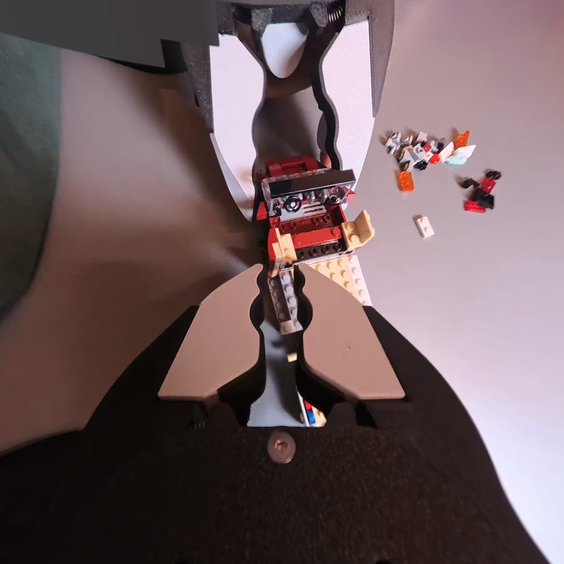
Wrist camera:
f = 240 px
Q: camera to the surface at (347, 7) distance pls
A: 4.4 inches
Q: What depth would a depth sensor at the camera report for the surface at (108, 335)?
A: 6.5 inches
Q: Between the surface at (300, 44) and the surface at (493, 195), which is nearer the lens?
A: the surface at (300, 44)
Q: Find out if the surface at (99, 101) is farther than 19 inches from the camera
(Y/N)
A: N
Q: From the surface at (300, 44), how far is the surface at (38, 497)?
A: 11.4 inches
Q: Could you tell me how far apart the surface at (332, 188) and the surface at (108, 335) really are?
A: 7.0 inches
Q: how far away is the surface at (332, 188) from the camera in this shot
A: 5.1 inches
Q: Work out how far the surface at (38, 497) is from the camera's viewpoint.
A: 5.1 inches
